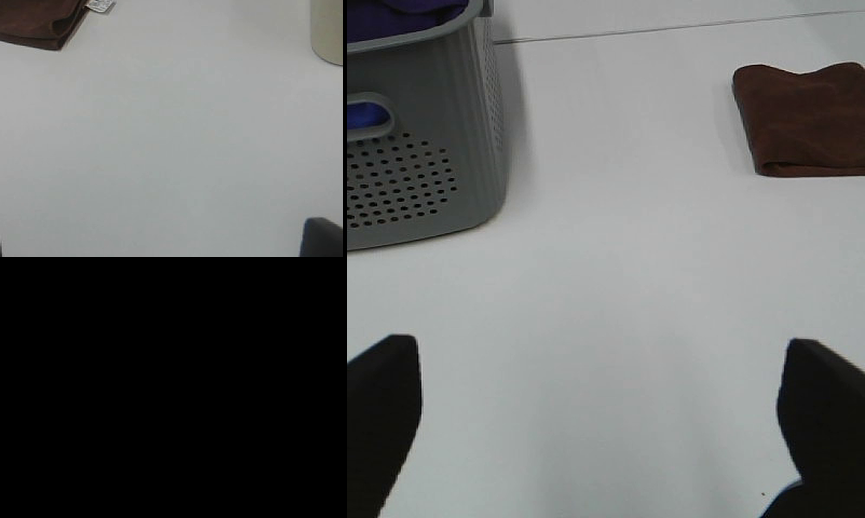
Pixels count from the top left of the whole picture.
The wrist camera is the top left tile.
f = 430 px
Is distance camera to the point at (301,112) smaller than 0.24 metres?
no
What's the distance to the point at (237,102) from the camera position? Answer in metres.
0.422 metres
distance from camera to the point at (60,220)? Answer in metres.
0.354 metres
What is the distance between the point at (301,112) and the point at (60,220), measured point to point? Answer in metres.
0.240 metres
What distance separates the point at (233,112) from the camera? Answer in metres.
0.416 metres
